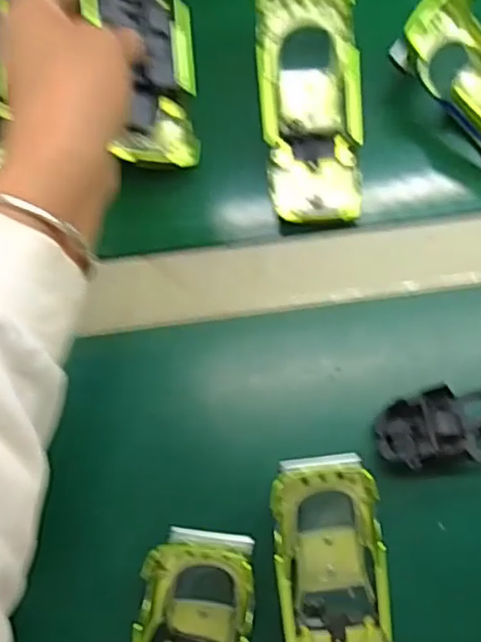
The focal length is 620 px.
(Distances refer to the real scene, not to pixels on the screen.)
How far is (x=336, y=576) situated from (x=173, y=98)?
296mm

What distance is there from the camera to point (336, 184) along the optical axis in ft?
1.29

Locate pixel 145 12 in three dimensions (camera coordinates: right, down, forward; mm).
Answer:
(-48, -173, 406)

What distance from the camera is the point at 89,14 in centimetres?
39.1

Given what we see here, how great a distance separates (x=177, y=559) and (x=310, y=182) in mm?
233

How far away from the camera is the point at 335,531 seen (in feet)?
1.05

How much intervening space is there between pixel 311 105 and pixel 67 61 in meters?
0.15

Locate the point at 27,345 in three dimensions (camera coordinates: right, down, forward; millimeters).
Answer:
(-84, 13, 276)

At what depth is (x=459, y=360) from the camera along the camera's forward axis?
1.182ft

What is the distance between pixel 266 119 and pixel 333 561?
254mm

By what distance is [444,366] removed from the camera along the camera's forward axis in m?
0.36

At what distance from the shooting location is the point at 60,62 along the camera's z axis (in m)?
0.32

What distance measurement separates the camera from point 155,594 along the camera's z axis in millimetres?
306

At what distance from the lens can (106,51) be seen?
0.33 meters

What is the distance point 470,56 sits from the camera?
1.286ft

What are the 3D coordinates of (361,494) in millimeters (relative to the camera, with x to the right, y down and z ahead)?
(64, 92, 309)
